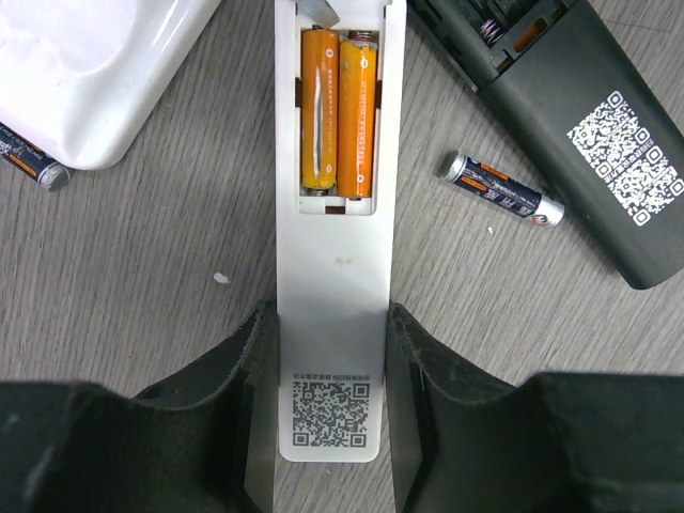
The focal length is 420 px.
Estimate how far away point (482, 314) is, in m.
0.156
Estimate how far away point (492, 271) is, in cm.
15.1
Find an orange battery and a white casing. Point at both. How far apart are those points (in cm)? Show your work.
Orange battery: at (319, 43), depth ≈ 11.1 cm
White casing: at (333, 257), depth ≈ 12.6 cm
Offset in the image plane ≈ 5.7 cm
Depth offset = 12.6 − 11.1 = 1.5 cm
Total distance = √(offset in the image plane² + depth offset²) = √(5.7² + 1.5²) = 5.9 cm
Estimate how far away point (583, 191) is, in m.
0.130
